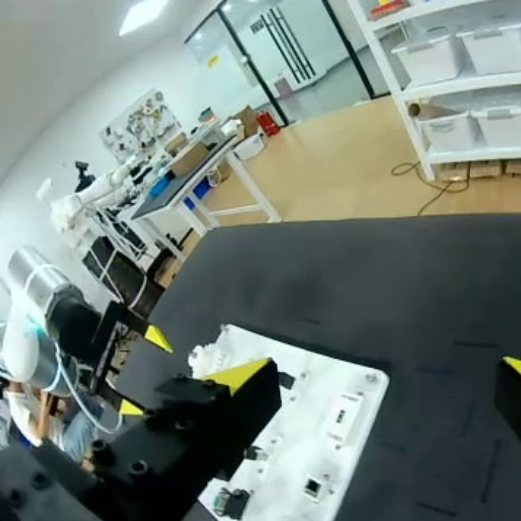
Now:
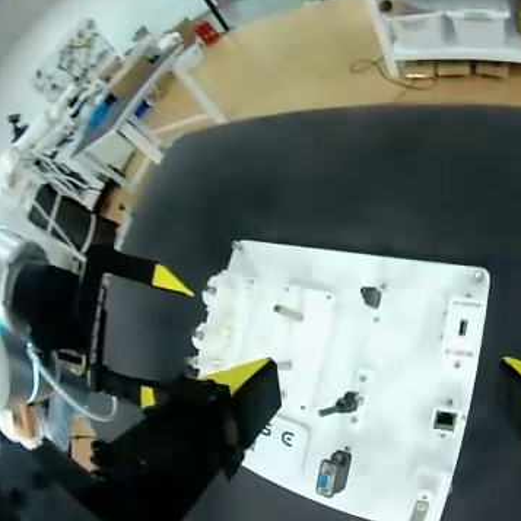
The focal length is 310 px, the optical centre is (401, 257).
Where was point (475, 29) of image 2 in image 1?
[499, 128]
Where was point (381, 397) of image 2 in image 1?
[282, 458]
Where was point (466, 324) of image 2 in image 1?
[342, 413]
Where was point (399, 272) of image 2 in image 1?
[317, 365]
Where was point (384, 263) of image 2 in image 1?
[311, 358]
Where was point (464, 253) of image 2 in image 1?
[371, 355]
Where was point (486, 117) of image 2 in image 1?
[428, 228]
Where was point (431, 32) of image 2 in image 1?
[460, 134]
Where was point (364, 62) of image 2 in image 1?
[404, 164]
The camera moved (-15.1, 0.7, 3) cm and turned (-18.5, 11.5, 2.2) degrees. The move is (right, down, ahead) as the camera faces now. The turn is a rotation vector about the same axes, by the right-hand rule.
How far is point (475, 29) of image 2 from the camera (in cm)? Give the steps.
Same point in image 1: (499, 128)
Lens distortion: too large to triangulate
Estimated depth ≈ 112.4 cm
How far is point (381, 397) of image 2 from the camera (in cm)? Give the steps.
Same point in image 1: (282, 458)
Lens distortion: too large to triangulate
Estimated depth ≈ 24.3 cm
